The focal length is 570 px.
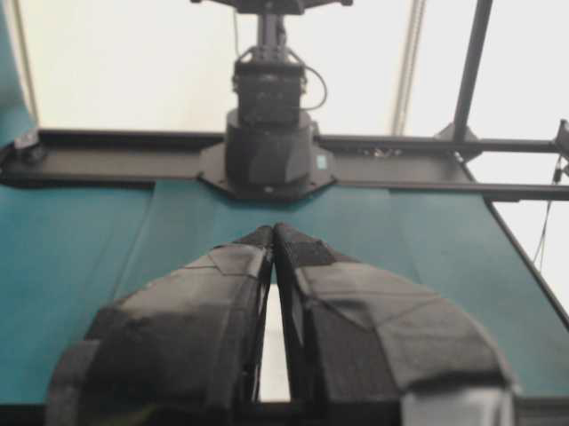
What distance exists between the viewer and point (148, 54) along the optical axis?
1.296 metres

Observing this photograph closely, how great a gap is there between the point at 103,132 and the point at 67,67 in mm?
507

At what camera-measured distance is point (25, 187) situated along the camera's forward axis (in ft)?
2.606

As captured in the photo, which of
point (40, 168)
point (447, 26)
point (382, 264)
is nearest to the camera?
point (382, 264)

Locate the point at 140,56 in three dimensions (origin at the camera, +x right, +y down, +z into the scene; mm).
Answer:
(-306, -364, 1298)

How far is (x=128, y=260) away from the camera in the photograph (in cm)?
63.2

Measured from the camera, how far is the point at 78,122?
1394 mm

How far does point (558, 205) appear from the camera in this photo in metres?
0.826

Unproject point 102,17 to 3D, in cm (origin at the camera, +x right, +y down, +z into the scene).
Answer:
(-38.0, -44.0, 125.3)

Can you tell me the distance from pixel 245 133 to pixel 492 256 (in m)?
0.336

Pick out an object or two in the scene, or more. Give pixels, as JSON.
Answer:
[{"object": "case", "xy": [276, 354]}]

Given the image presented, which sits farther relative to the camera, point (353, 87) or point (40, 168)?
point (353, 87)

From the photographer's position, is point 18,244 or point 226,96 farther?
point 226,96

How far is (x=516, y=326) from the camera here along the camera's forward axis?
555 mm

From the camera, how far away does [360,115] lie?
1.356 metres

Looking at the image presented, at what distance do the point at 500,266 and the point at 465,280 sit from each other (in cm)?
5.6

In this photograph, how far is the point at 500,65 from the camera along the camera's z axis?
4.202ft

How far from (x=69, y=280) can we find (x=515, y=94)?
1121 mm
